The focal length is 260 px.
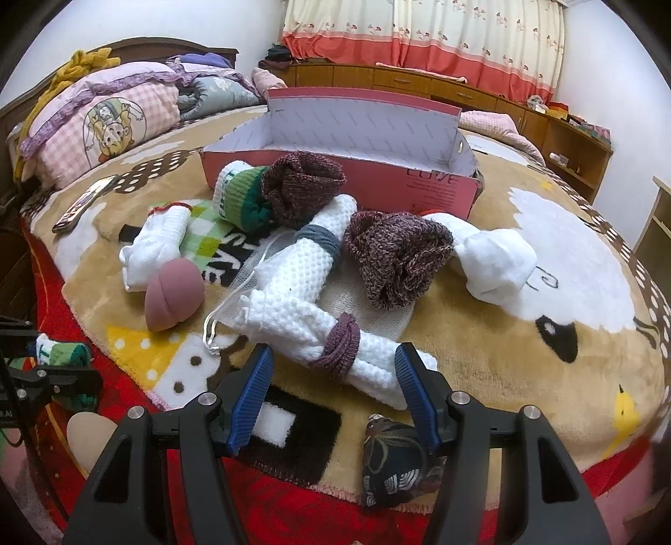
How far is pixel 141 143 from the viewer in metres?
0.624

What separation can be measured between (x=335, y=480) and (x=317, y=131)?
395 millimetres

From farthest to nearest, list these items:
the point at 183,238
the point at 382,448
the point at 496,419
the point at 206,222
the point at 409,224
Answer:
the point at 206,222
the point at 183,238
the point at 409,224
the point at 382,448
the point at 496,419

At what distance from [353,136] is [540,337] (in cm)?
33.1

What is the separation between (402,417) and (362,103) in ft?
1.144

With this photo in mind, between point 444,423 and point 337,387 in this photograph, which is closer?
point 444,423

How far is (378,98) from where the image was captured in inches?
10.69

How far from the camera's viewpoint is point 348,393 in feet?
0.418

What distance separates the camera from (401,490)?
0.069m

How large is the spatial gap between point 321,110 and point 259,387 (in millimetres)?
353

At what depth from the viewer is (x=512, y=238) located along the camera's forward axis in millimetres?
135

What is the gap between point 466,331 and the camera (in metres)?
0.140

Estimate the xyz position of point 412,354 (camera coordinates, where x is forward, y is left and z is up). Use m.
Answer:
(0.100, -0.031, -0.030)

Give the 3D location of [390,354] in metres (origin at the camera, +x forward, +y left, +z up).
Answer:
(0.115, -0.025, -0.034)

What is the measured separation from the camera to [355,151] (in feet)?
1.069

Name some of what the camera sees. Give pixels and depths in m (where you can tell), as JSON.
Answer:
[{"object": "phone", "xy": [82, 206]}, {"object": "mauve sponge", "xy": [174, 293], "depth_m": 0.137}, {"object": "tied white towel", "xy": [302, 268], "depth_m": 0.137}, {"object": "open pink box", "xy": [419, 186], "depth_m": 0.192}, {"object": "patterned tan blanket", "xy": [545, 335], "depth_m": 0.134}]

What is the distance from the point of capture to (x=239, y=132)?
275 millimetres
